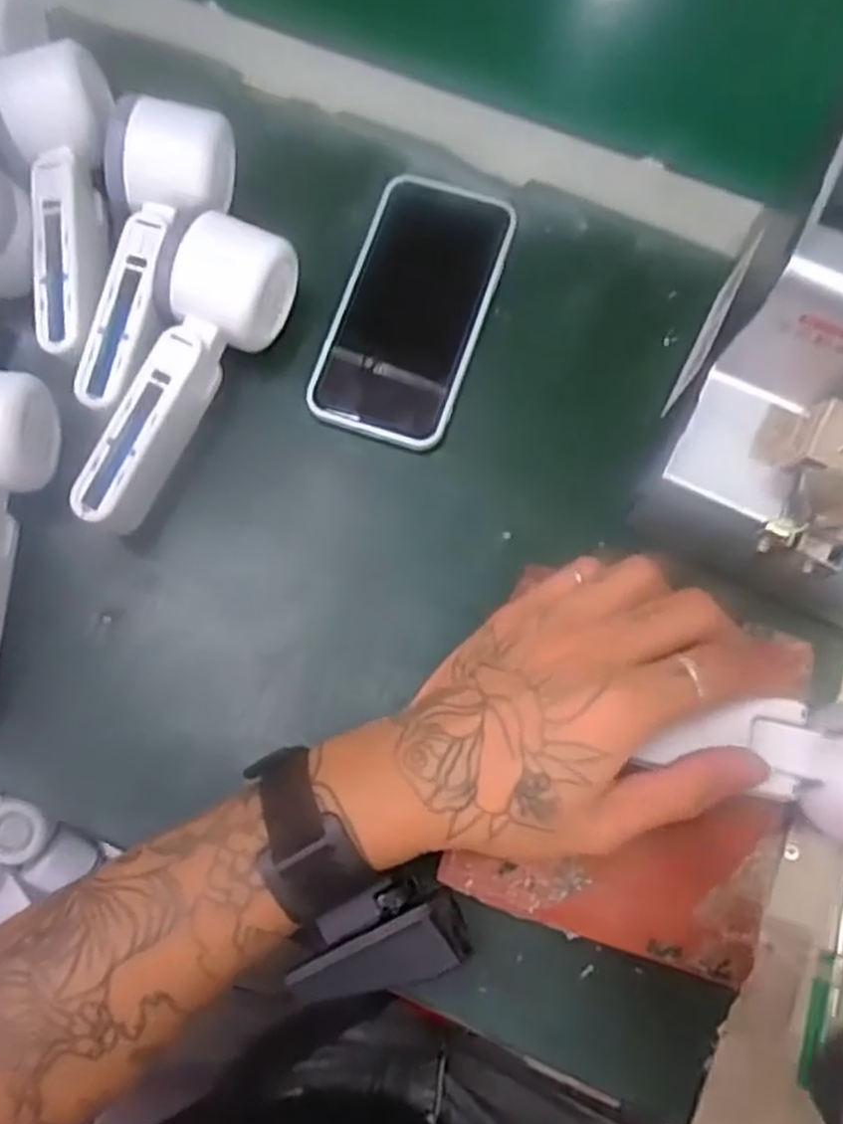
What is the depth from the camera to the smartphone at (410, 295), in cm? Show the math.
Edges: (454, 186), (365, 436)
Real span parallel to the image plane ≈ 14.1 cm
Apparent span = √((454 − 365)² + (436 − 186)²) = 265 px
Focal length ≈ 800 px
Depth = focal length × real span / apparent span = 800 × 14.1 / 265 = 42.6 cm
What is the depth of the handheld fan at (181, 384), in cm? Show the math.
Edges: (256, 226), (121, 535)
Real span parallel to the image plane ≈ 16.4 cm
Apparent span = √((256 − 121)² + (535 − 226)²) = 337 px
Depth = focal length × real span / apparent span = 800 × 16.4 / 337 = 38.9 cm
